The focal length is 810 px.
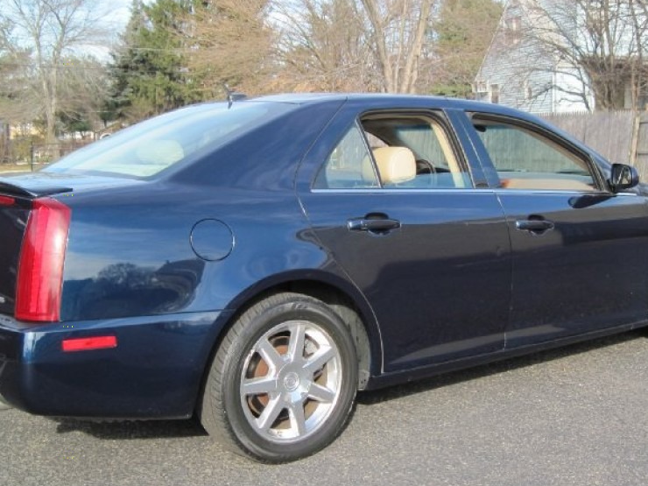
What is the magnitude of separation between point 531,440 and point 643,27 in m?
19.3

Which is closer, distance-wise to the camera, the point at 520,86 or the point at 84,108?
the point at 520,86

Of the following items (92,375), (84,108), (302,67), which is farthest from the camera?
(84,108)

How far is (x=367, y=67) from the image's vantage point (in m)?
25.6

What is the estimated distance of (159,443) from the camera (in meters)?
3.65

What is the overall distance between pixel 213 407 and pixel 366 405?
3.72ft

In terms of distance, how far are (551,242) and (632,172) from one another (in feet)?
2.90

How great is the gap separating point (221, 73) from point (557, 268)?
2779 cm

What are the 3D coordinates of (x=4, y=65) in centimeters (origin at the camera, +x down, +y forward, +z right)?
(-1288, 5857, -2311)

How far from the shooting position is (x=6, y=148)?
51217 millimetres

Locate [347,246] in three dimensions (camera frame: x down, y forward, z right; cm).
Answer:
(2, 354, 10)

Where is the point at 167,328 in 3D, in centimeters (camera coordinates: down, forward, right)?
(33, 310, -60)

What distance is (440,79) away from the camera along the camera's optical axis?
2738 centimetres

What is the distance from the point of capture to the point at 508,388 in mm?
4392

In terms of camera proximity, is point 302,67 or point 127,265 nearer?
point 127,265

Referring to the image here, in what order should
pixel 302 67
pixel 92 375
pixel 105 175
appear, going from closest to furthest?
pixel 92 375
pixel 105 175
pixel 302 67

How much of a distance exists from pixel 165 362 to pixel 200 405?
0.33 metres

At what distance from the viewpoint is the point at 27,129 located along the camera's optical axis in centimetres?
6461

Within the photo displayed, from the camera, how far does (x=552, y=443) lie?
3626mm

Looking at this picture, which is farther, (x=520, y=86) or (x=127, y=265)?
(x=520, y=86)

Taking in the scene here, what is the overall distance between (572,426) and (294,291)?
1496 millimetres

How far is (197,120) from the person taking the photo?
4091 mm

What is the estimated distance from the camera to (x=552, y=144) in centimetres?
472
